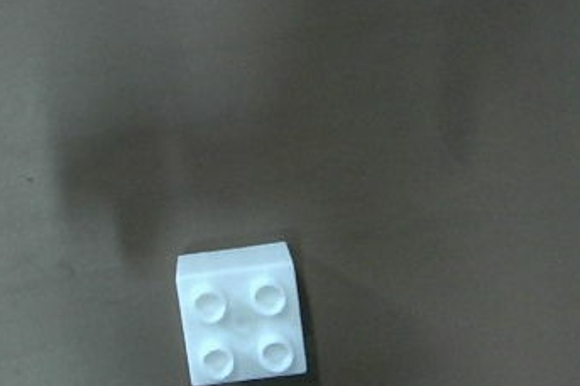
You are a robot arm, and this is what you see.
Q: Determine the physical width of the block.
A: 1.2 in.
